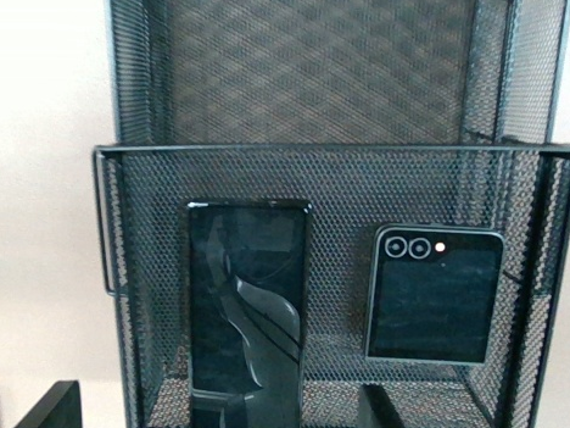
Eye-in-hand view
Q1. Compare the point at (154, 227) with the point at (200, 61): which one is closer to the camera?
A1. The point at (154, 227).

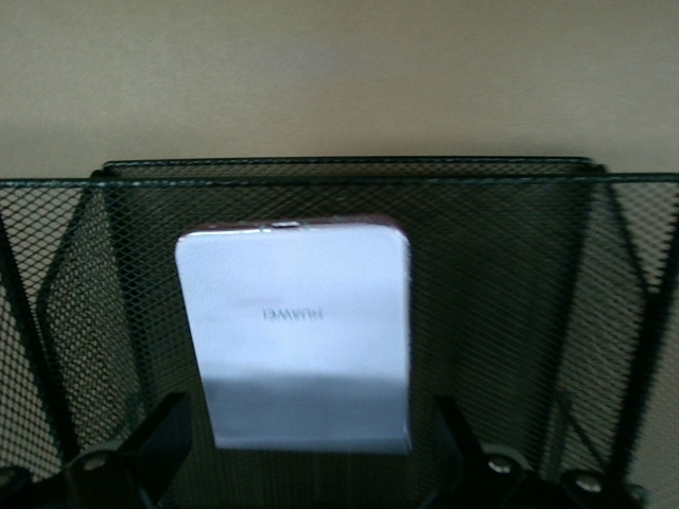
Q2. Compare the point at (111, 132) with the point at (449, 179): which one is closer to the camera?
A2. The point at (449, 179).

